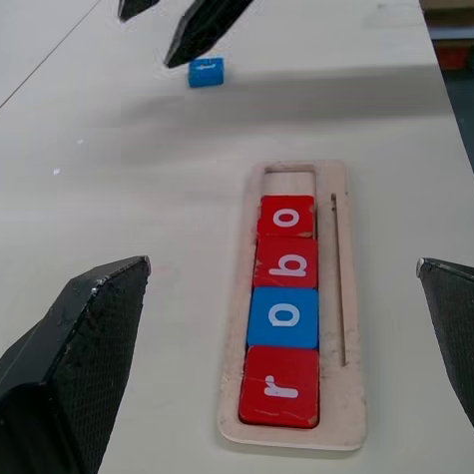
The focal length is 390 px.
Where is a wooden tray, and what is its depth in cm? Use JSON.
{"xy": [340, 431], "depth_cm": 14.6}
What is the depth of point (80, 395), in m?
0.07
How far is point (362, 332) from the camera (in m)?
0.17
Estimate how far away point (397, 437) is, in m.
0.14
